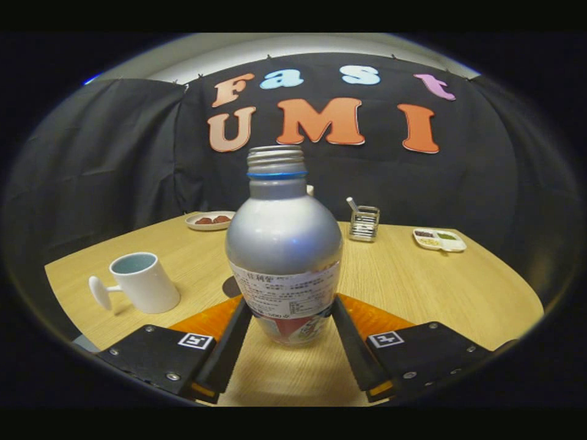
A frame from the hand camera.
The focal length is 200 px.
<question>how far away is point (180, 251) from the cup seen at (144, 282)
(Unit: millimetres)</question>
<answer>296mm or so.</answer>
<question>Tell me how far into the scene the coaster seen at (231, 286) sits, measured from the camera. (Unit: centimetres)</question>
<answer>Maybe 33.6cm.</answer>
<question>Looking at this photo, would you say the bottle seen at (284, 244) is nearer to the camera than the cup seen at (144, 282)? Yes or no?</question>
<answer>yes</answer>
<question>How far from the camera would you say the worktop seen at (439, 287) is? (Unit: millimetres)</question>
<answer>281mm or so.</answer>
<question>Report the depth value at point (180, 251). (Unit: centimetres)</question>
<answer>Point (180, 251) sits about 47.8cm away.</answer>
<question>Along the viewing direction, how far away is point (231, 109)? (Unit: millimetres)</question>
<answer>Looks like 865mm.</answer>
